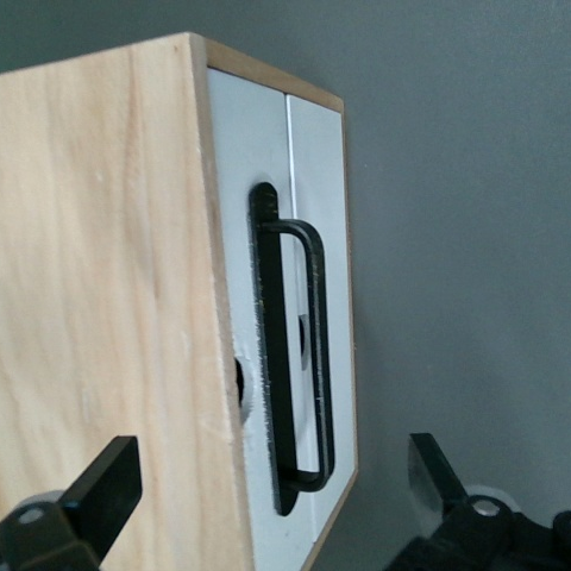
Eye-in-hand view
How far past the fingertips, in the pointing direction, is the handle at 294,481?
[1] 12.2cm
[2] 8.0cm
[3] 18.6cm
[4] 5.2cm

[1] 12.2cm

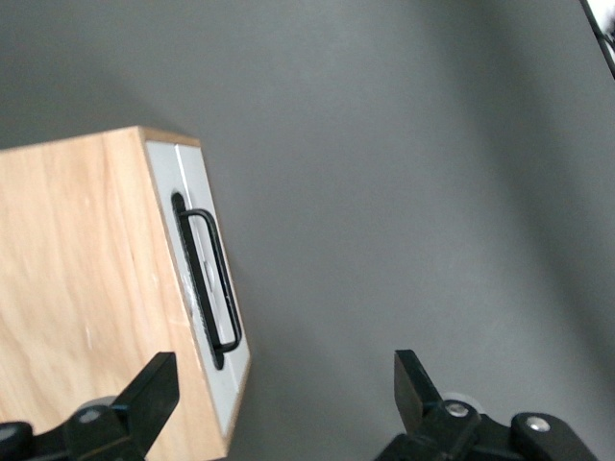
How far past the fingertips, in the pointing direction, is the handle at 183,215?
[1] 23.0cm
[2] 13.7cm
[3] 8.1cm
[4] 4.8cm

[1] 23.0cm

